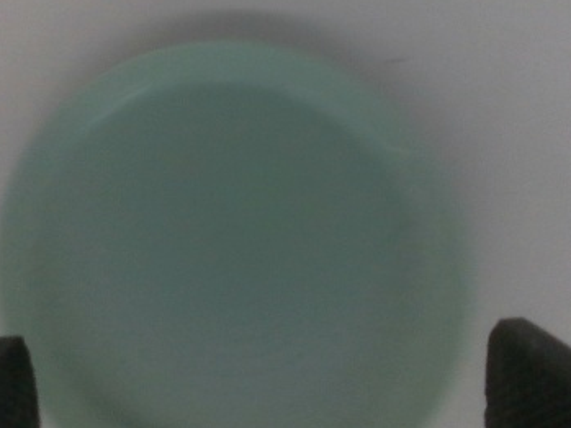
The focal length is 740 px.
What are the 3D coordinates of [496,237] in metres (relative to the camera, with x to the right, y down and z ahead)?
(0.090, 0.010, 0.324)

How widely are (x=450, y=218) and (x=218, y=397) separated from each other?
12.2 cm

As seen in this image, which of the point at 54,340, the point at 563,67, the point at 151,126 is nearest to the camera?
the point at 54,340

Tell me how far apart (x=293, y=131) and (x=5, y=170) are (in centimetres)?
12.1

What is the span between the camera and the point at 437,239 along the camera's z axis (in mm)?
316

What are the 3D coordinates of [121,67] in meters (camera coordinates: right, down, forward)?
(-0.069, -0.062, 0.306)

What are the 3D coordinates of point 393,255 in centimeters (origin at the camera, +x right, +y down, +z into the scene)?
(4.5, 1.7, 31.4)

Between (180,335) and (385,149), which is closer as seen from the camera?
(180,335)

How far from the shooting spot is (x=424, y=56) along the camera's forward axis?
33.5cm

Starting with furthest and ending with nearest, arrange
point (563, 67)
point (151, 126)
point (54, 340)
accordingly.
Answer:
point (563, 67) > point (151, 126) > point (54, 340)

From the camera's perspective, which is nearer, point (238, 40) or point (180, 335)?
point (180, 335)

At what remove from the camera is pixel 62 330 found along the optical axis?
28.5 centimetres

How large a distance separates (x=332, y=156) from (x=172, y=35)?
0.288ft

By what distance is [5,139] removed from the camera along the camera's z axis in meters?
0.30

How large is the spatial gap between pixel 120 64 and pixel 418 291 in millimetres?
156

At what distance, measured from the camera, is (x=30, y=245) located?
0.932ft

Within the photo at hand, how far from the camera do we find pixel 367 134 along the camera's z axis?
32.0 centimetres

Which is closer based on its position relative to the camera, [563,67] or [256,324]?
[256,324]

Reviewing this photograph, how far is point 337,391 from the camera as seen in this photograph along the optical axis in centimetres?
30.0

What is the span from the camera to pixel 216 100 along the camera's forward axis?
313mm

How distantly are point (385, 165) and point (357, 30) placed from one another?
0.06 m

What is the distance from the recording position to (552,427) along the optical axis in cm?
10.0

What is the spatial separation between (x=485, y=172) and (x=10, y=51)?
0.690 feet
